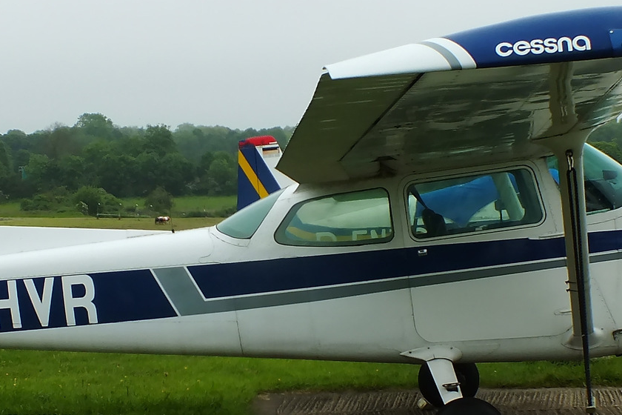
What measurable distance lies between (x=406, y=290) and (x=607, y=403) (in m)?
2.92

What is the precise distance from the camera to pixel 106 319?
290 inches

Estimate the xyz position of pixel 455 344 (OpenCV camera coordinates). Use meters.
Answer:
(1.10, 1.05, 7.16)

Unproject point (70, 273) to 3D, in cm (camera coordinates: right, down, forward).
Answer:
(-196, 53, 737)

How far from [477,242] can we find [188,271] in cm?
227

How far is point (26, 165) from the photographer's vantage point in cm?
3629

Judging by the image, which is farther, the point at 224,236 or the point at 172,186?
the point at 172,186

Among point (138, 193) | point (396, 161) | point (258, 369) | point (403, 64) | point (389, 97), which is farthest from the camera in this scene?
point (138, 193)

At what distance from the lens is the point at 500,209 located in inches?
284

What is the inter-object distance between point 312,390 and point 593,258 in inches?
154

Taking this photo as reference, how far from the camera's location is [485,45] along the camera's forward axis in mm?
4421

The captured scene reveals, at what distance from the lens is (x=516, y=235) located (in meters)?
7.13

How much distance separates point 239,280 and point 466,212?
1840 mm

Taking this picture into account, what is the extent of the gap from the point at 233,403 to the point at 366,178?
3070mm

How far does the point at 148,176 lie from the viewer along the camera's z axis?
3335 cm

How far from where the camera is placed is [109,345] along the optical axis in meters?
7.37

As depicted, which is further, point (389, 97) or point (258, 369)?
point (258, 369)

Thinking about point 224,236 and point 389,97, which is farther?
point 224,236

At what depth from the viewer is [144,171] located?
1318 inches

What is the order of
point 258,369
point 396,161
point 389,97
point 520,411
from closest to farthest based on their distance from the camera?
point 389,97
point 396,161
point 520,411
point 258,369

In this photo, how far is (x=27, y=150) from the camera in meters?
44.8

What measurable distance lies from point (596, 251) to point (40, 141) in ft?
132

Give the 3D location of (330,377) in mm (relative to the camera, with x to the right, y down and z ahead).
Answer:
(218, 1955, 10598)
